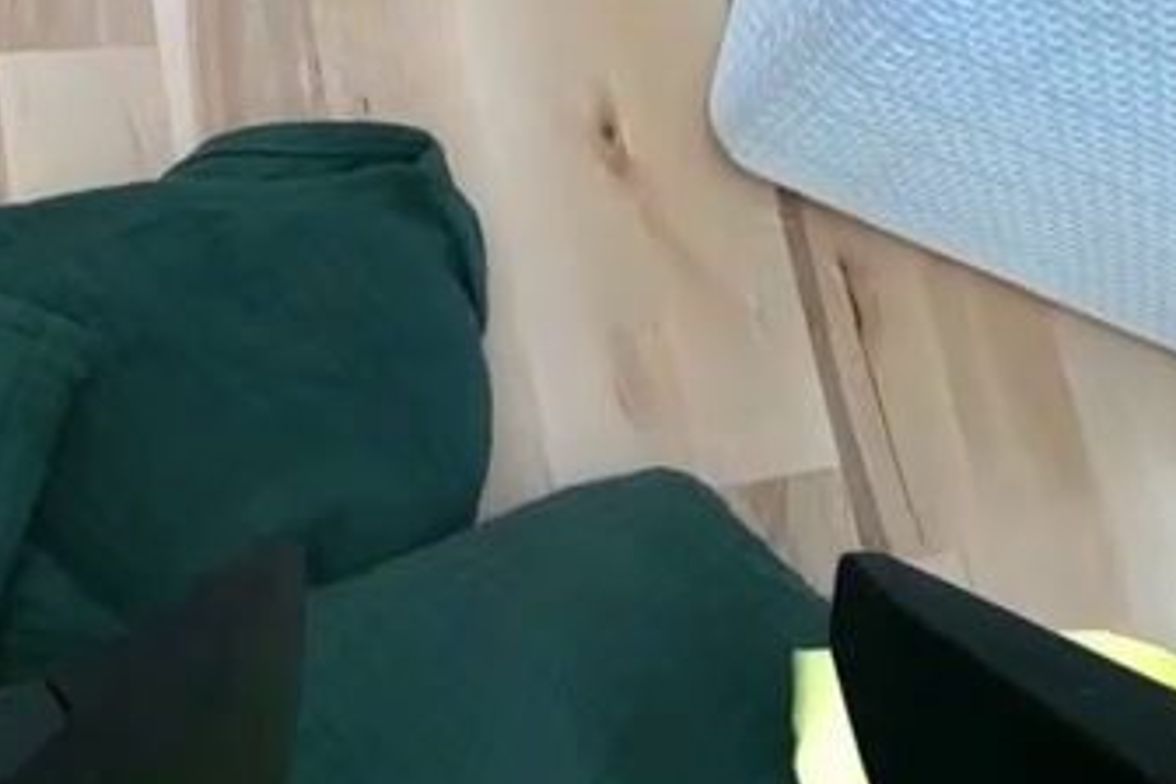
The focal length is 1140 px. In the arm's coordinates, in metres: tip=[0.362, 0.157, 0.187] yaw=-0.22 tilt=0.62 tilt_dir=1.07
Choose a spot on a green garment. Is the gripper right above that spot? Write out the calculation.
Green garment: pixel (127, 379)
Spot straight below the gripper: (412, 632)
Offset right in the picture ≈ -0.063 m
Offset up in the picture ≈ 0.062 m
Picture right, in the arm's axes = (cos(yaw), sin(yaw)) = (cos(-0.22), sin(-0.22)) = (0.976, -0.218)
Picture up, in the arm's axes = (-sin(yaw), cos(yaw)) = (0.218, 0.976)
Move = offset right × picture right + offset up × picture up = -0.063 × (0.976, -0.218) + 0.062 × (0.218, 0.976) = (-0.048, 0.074) m
New position = tip + move = (0.362, 0.157) + (-0.048, 0.074) = (0.314, 0.231) m
Distance to move = √((-0.048)² + 0.074²) = 0.088 m
Lined up (within 0.02 m)? 0.088 ≥ 0.02, so no
